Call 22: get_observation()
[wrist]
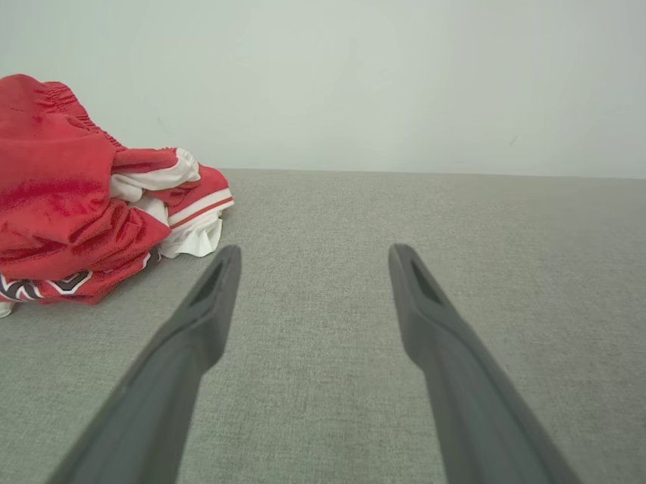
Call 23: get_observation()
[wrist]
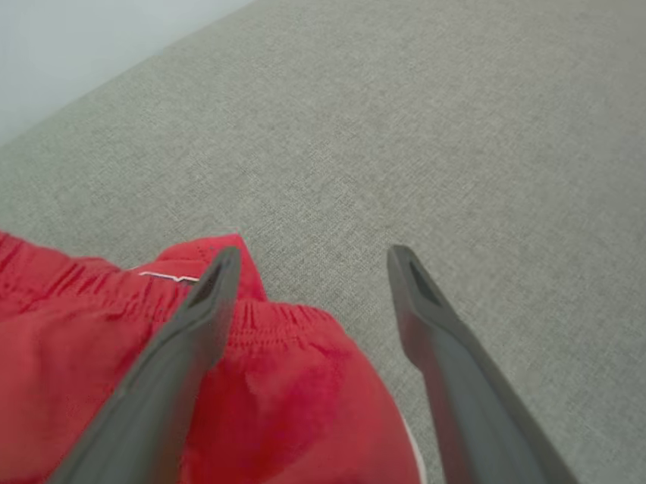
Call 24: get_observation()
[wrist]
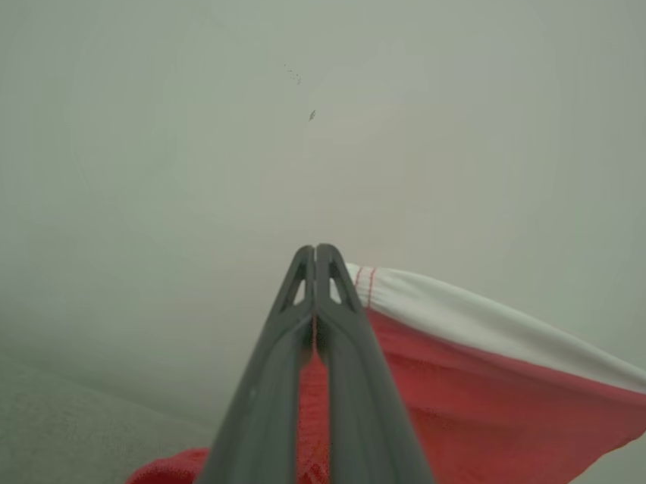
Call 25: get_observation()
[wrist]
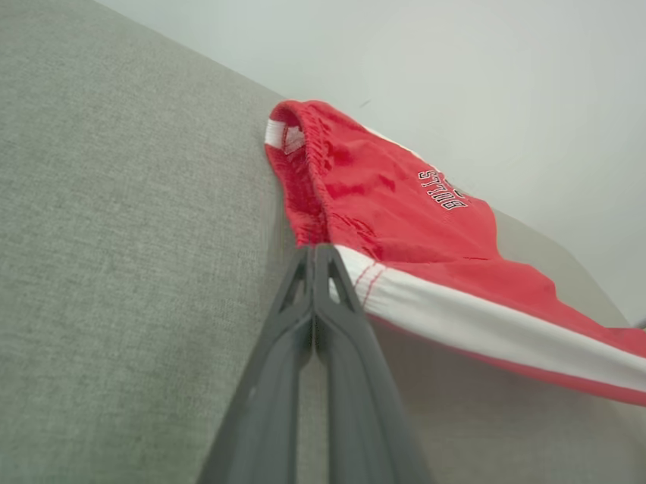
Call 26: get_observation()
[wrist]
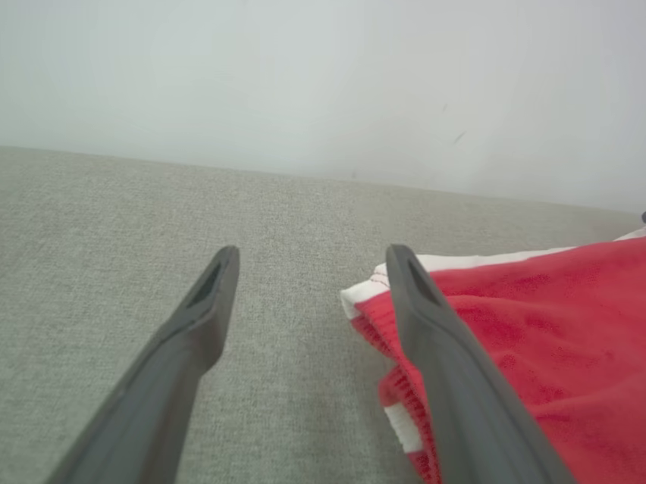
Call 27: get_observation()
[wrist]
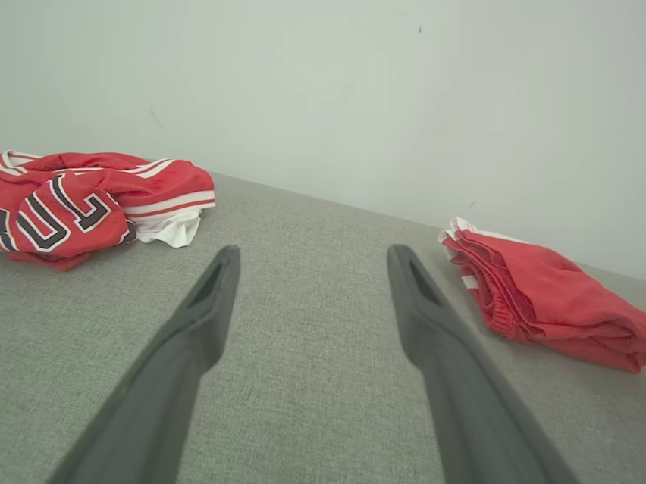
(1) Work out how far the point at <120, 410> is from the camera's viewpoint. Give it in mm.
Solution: 60 mm.
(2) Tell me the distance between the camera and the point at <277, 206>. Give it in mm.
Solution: 445 mm.
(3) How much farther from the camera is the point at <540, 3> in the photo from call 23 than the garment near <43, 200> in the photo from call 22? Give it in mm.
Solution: 67 mm.
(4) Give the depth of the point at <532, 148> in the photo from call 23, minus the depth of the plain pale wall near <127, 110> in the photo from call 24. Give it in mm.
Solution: -110 mm.
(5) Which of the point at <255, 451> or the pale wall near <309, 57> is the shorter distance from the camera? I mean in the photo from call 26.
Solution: The point at <255, 451>.
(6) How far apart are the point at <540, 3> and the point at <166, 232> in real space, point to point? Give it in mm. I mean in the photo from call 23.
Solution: 329 mm.
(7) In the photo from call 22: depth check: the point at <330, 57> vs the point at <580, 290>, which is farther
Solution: The point at <330, 57>.
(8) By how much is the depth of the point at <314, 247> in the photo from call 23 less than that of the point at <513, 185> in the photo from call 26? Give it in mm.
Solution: 333 mm.
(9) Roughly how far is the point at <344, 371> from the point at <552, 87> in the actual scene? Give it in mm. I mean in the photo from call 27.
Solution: 590 mm.
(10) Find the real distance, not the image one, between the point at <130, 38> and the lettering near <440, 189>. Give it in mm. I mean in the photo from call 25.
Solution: 319 mm.
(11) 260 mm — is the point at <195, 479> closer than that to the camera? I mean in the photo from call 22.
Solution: Yes.
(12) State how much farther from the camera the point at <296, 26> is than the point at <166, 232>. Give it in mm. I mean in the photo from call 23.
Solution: 96 mm.
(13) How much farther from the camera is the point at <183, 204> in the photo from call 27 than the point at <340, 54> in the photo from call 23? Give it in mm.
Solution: 81 mm.
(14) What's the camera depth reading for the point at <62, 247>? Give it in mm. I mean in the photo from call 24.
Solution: 342 mm.
